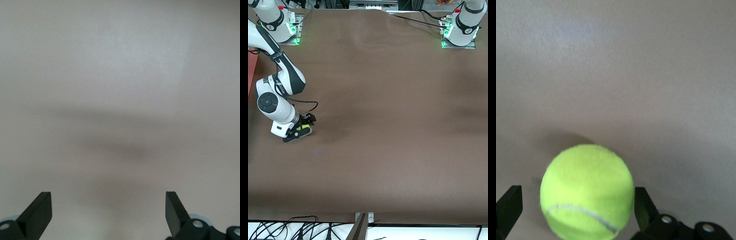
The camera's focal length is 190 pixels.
Q1. What's the spacing between the jaw tips and the tennis ball near 587,191 in cm?
A1. ~5 centimetres

